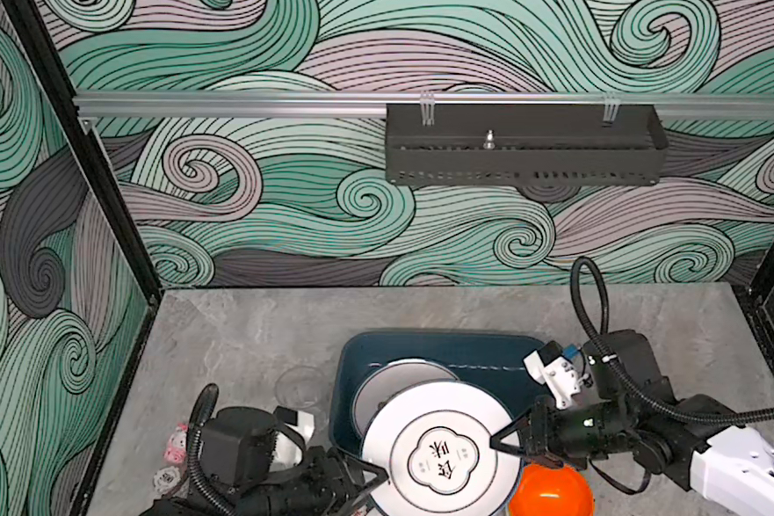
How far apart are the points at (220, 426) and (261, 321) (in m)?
0.649
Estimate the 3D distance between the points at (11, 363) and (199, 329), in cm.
35.5
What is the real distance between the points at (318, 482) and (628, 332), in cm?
36.0
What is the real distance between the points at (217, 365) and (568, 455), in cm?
67.8
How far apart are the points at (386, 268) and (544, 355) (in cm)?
55.4
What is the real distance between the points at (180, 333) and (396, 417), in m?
0.565
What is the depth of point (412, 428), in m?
0.814
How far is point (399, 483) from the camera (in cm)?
78.2
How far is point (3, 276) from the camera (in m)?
0.852
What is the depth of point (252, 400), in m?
1.080
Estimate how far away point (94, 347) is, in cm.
108.6
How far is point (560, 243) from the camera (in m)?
1.222
